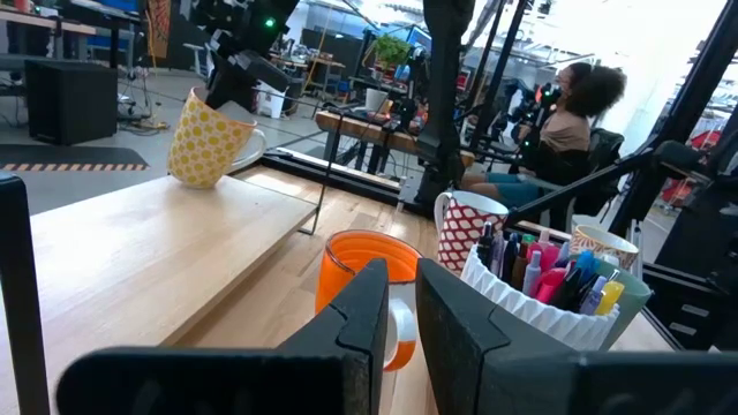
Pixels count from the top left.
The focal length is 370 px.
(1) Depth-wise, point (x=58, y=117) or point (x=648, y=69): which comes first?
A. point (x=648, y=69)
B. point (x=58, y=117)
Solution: B
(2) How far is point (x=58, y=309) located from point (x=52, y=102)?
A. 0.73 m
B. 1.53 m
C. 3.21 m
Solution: C
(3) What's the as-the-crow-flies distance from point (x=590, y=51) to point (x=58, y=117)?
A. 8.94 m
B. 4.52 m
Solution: B
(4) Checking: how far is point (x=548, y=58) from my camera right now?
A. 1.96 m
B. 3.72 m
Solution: B
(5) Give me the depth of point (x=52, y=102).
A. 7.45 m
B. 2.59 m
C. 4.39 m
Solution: B
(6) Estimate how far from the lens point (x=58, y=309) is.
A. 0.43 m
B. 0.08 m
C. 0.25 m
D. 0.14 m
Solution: C
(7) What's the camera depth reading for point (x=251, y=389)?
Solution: 0.03 m
